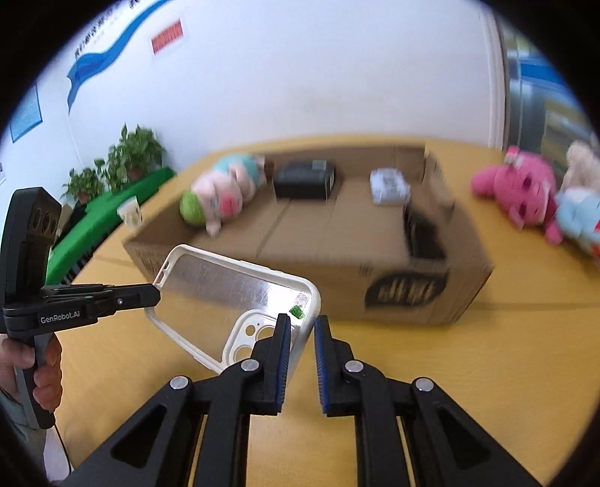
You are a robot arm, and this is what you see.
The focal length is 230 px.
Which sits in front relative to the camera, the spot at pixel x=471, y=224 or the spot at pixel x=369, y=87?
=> spot at pixel x=471, y=224
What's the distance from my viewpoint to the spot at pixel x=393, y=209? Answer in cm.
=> 35.5
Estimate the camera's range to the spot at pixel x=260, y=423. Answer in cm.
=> 16.3
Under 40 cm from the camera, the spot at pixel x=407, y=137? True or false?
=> false
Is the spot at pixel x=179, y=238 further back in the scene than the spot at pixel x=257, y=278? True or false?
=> true
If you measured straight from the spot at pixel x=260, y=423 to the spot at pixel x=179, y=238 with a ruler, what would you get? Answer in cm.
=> 33.9
